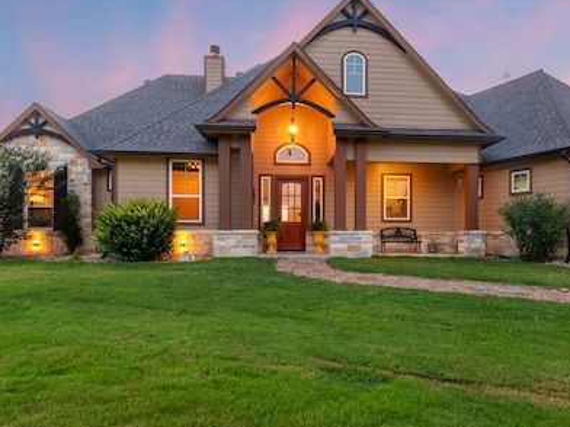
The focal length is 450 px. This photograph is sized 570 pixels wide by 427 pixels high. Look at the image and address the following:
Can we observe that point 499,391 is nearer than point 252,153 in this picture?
Yes

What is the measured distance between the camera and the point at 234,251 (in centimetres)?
1332

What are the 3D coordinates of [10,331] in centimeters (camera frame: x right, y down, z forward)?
(-300, 129, 559)

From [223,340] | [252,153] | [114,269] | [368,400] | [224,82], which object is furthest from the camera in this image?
[224,82]

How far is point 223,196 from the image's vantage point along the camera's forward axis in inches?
535

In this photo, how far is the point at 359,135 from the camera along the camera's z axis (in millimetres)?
13150

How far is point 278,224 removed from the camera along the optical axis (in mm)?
14660

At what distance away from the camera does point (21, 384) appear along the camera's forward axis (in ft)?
12.9

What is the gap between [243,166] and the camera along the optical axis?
1317 centimetres

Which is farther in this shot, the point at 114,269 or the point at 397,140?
the point at 397,140

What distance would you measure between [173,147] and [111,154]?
1.89 m

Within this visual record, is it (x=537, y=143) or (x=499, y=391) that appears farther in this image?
(x=537, y=143)

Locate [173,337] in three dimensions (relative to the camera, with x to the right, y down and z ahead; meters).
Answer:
(-1.17, 1.33, 5.20)

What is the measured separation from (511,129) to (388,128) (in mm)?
5707

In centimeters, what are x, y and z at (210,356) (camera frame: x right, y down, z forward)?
(-68, 134, 451)

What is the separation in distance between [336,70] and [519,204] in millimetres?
7378

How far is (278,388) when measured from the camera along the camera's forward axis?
3665 millimetres

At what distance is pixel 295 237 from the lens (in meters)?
15.3

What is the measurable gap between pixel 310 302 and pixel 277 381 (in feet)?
10.7

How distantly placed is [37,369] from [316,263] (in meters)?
8.02

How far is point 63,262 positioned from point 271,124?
7225mm

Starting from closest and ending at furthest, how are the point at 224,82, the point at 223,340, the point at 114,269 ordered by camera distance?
1. the point at 223,340
2. the point at 114,269
3. the point at 224,82

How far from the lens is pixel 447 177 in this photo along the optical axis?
15.8 meters
